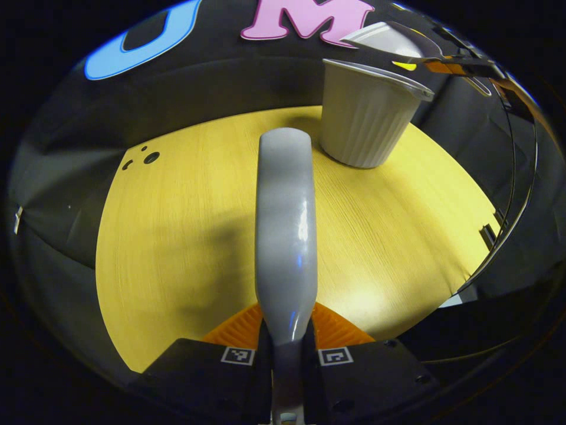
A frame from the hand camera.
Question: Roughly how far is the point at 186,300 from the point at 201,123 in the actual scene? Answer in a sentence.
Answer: I'd say 51.1 cm.

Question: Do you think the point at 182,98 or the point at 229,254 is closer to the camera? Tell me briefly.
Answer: Looks like the point at 229,254.

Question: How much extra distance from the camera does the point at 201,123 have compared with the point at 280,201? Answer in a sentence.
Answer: I'd say 34.7 cm.

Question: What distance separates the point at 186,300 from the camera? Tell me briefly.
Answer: Around 23.2 cm.

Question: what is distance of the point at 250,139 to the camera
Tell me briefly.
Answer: Approximately 41.1 cm.

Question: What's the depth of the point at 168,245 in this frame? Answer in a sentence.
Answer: The depth is 27.7 cm.

